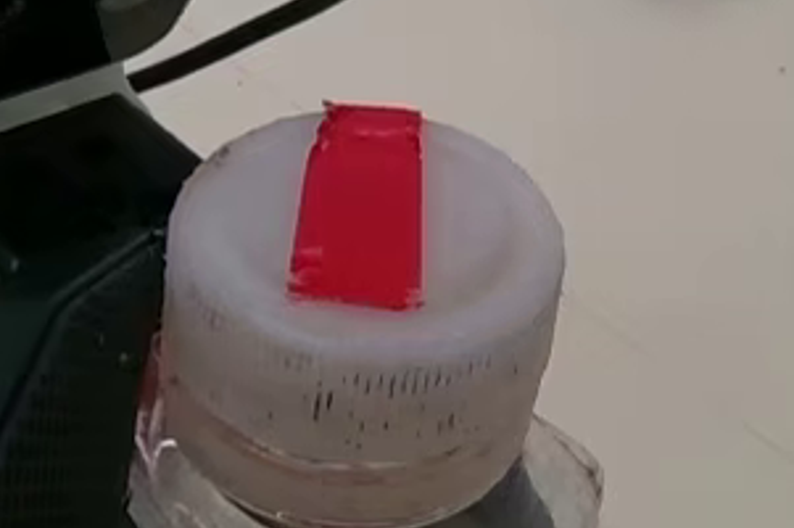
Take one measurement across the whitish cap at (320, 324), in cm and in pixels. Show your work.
Real span ≈ 3.8 cm
Endpoints: (167, 313), (548, 341)
Span in the image = √((548 − 167)² + (341 − 313)²) = 382 px
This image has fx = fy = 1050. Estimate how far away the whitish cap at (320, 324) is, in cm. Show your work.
Distance from the camera = focal length × real span / span in the image = 1050 × 3.8 / 382 = 10.4 cm
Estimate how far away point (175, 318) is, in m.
0.105
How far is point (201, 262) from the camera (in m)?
0.102
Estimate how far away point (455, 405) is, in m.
0.100
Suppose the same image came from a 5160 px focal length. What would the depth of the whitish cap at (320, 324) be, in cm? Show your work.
Distance from the camera = focal length × real span / span in the image = 5160 × 3.8 / 382 = 51.3 cm
